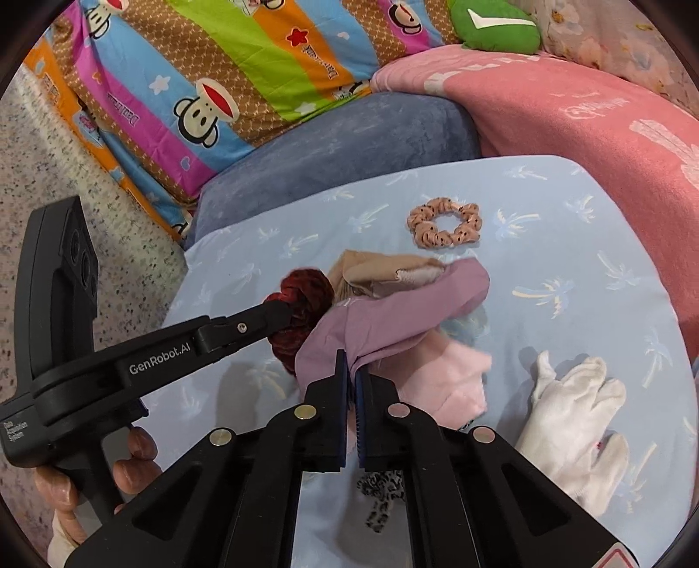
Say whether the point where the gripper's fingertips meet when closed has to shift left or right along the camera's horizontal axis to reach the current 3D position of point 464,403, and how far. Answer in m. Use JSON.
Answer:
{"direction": "right", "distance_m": 0.061}

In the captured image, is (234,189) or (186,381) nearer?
(186,381)

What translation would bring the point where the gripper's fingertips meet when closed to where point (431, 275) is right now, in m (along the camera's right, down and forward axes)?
(0.045, -0.047, 0.022)

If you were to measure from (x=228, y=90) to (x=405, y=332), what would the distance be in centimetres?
83.7

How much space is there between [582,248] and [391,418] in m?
0.239

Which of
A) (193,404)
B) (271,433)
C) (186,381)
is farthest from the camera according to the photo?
(186,381)

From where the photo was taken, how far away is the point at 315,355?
0.443 feet

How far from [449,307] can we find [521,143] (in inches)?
18.52

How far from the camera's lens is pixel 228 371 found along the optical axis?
25.6 cm

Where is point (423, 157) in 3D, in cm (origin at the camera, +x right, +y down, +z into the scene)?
(16.5, -31.3, 54.6)

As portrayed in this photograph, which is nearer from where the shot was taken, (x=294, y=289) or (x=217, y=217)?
(x=294, y=289)

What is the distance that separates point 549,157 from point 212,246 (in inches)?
22.43

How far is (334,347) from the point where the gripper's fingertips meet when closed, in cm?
1.4

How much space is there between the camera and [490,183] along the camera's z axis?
26.9 cm

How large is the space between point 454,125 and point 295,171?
38.8cm

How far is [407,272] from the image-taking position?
0.511 ft

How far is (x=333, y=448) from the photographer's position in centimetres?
6.8

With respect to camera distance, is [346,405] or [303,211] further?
[303,211]

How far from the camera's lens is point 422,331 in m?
0.122

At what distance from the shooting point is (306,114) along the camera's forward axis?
0.728 m

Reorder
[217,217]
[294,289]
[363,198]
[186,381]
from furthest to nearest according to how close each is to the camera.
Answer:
[217,217] > [363,198] > [186,381] > [294,289]

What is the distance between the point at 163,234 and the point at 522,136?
3.154 feet

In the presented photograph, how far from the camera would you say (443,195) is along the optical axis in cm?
28.4

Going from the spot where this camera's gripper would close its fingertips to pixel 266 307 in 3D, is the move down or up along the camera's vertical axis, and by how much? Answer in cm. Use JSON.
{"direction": "up", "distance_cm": 2.9}

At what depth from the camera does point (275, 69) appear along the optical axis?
56.0 cm

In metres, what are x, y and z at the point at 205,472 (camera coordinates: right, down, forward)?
(-0.037, 0.046, 0.051)

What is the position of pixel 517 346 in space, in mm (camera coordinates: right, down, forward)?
(119, 37, 166)
